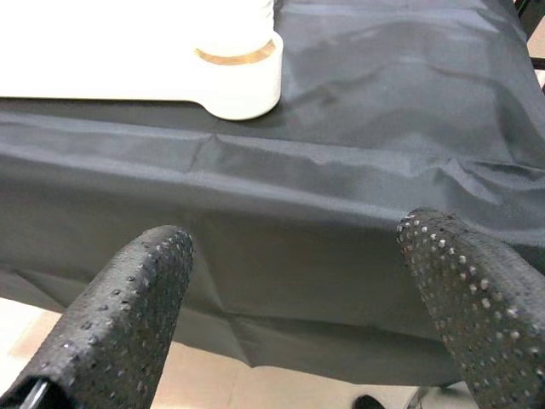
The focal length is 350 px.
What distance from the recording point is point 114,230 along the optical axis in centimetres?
24.7

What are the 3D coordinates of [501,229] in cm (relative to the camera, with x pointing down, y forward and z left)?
(1.2, 16.4, -10.8)

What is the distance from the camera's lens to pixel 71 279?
34.1 cm

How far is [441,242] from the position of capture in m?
0.079

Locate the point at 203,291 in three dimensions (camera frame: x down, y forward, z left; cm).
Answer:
(7.3, 28.4, 6.0)

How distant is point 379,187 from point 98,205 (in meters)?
0.180

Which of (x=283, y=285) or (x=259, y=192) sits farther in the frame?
(x=283, y=285)

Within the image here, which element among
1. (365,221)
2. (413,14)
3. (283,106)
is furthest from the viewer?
(413,14)

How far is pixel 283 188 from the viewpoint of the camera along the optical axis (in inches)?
7.53

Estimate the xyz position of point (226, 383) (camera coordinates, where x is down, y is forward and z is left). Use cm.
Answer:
(41.3, 79.1, 11.2)

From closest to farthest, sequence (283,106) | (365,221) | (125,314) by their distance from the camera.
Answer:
(125,314), (365,221), (283,106)

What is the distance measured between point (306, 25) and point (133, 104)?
6.25 inches

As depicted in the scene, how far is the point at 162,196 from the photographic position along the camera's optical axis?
0.688 ft

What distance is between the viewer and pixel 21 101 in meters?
0.253

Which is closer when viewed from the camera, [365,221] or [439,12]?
[365,221]

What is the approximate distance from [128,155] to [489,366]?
211 mm

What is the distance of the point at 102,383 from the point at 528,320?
72mm

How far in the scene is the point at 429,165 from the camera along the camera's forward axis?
0.194 metres

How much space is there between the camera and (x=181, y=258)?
89 mm

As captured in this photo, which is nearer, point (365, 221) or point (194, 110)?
point (365, 221)

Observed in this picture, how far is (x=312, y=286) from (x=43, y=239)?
8.94 inches

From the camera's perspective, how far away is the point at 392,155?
0.201 metres

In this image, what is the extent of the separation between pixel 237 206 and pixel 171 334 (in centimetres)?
11.9
